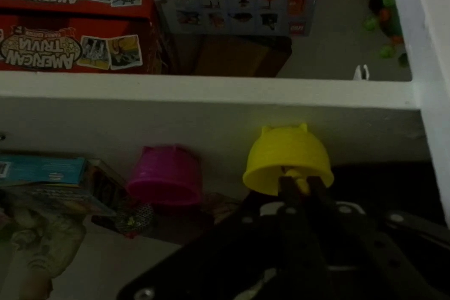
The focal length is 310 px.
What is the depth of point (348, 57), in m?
0.504
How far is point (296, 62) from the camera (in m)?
0.525
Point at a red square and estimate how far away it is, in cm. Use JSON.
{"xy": [295, 28], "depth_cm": 41.1}
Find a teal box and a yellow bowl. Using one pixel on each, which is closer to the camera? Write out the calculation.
Teal box: at (39, 169), depth ≈ 25.1 cm
Yellow bowl: at (286, 147), depth ≈ 19.1 cm
Comparison: 19.1 < 25.1
Closer: yellow bowl
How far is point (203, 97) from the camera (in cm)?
19.7
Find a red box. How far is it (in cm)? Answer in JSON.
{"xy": [60, 48], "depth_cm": 38.9}
